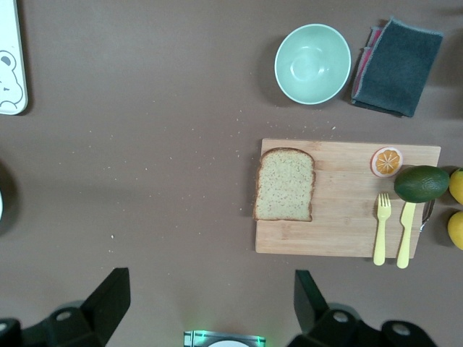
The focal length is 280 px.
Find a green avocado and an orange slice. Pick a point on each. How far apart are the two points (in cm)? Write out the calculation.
Green avocado: at (420, 183), depth ≈ 47.2 cm
Orange slice: at (388, 159), depth ≈ 51.5 cm
Difference across the image ≈ 5.5 cm
Depth difference = 51.5 - 47.2 = 4.3 cm
Distance = √(difference across the image² + depth difference²) = √(5.5² + 4.3²) = 7.0 cm
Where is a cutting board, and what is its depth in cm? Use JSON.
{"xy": [341, 230], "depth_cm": 56.2}
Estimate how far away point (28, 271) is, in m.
0.630
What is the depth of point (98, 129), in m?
0.532
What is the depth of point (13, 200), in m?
0.581
